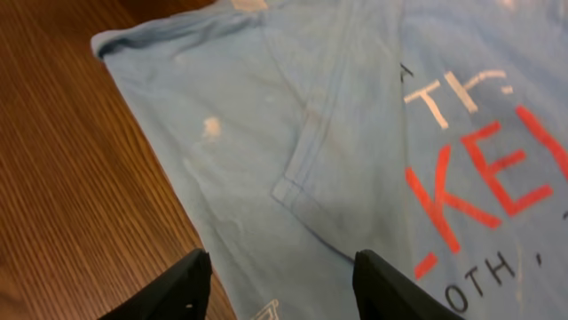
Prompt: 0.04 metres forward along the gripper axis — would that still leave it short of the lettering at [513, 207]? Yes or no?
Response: Yes.

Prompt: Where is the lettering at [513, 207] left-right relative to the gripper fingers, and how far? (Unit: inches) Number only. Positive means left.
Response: -5.6

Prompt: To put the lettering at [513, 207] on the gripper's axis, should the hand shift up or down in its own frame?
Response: down

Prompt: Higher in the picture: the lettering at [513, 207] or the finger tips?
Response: The lettering at [513, 207].

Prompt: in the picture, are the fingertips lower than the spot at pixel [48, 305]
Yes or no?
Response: No.

